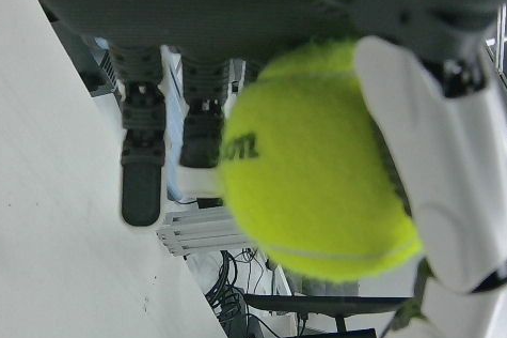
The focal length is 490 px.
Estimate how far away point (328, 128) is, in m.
0.097
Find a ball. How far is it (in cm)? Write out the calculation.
Pixel: (307, 187)
Edges: (270, 64), (342, 281)
Apparent size = sqrt((342 - 270)**2 + (281 - 64)**2) = 229 px
True size ~ 5.1 cm
Distance = focal length * true size / apparent size = 490 * 5.1 / 229 = 10.9 cm
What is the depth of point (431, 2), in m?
0.061
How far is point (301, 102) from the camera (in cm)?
9.8
